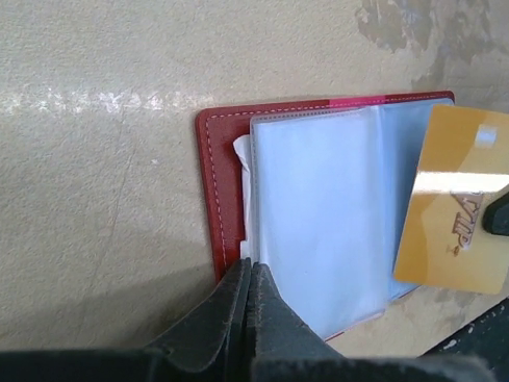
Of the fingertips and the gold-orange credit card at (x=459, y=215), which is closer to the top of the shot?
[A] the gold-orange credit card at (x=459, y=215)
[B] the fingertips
A
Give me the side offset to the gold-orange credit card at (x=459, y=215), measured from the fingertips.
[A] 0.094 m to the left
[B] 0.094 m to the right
B
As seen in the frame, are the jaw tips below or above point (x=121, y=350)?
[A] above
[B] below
A
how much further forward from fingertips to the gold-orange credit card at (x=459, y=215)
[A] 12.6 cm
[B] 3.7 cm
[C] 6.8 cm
B
